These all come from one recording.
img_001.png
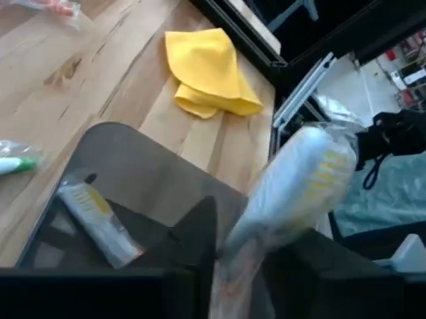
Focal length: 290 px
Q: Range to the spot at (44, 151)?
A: 214 millimeters.
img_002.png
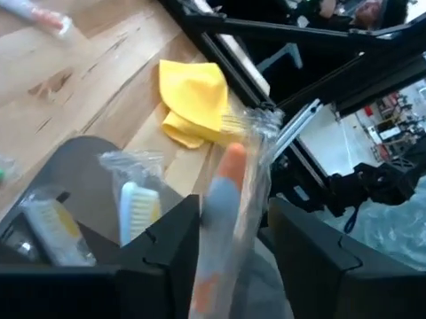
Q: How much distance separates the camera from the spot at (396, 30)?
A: 412 millimeters.
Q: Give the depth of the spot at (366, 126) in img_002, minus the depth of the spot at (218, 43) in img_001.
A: 5083 millimeters.
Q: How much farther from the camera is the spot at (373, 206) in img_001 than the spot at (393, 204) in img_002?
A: 1455 millimeters.
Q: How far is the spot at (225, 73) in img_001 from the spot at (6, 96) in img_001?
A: 247 millimeters.
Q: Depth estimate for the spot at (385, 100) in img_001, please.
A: 4829 millimeters.
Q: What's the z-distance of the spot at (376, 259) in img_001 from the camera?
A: 1903 millimeters.
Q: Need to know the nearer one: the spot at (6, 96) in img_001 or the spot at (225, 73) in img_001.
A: The spot at (6, 96) in img_001.
